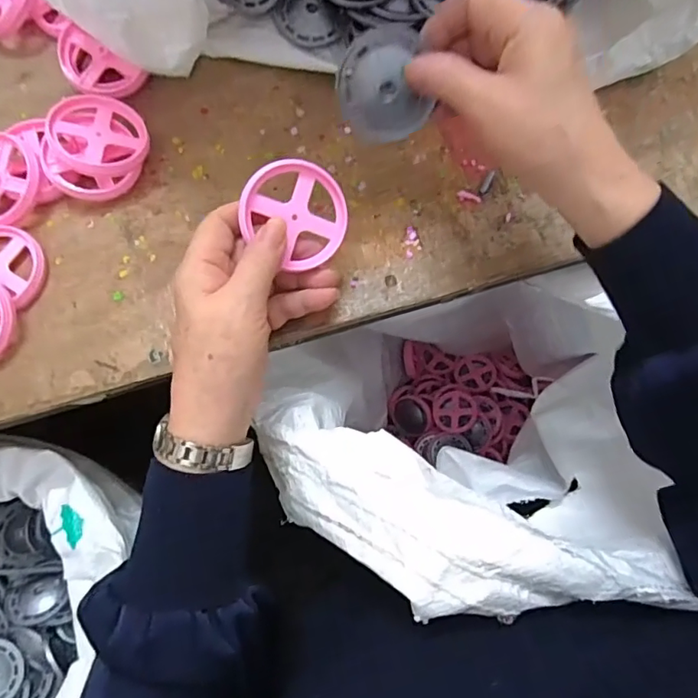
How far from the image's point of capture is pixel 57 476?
39.6 cm

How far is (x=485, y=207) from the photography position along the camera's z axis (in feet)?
1.21

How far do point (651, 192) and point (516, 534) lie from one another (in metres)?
0.18

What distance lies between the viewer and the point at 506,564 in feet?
0.85

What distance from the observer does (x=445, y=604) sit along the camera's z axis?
261 millimetres

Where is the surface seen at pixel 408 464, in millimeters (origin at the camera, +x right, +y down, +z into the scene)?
(34, 65, 290)

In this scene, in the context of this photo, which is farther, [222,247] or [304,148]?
[304,148]

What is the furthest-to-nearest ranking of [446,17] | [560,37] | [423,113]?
[423,113]
[446,17]
[560,37]

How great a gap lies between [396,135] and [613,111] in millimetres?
204

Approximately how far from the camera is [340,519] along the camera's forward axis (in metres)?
0.30

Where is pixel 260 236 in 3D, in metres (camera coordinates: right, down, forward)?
(-0.051, -0.065, 0.298)

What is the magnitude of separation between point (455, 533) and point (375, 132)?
0.23 metres

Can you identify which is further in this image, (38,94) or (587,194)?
(38,94)

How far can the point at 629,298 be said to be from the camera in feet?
0.93

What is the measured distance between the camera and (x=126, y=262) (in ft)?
1.18

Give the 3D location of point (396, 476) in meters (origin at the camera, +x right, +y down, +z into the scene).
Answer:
(0.027, 0.072, 0.290)

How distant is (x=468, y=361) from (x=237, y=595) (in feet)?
2.01

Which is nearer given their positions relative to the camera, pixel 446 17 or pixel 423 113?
pixel 446 17

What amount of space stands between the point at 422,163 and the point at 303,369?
183 millimetres

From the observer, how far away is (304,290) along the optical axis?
12.73 inches

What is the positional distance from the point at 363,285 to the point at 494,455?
0.49 meters

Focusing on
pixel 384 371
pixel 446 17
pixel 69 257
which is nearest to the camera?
pixel 446 17

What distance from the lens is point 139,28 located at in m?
0.33
